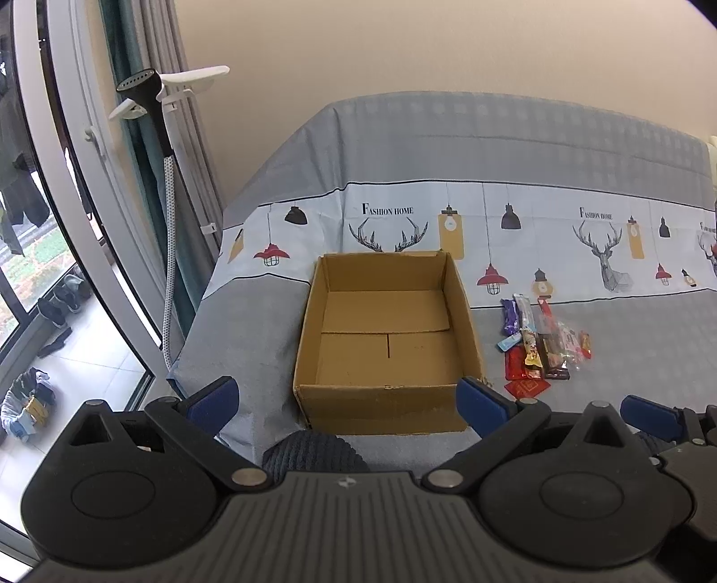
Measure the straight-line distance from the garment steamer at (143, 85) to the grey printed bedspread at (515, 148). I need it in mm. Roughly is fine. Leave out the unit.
950

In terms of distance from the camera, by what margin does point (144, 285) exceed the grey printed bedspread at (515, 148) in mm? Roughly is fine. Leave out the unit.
360

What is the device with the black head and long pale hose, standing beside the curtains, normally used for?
Steaming wrinkles out of clothes

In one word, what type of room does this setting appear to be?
Bedroom

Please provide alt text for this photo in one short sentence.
Two robotic grippers face an open, empty cardboard box and a small pile of packaged snacks on a grey cover.

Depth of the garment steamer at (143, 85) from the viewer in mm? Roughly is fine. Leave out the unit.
545

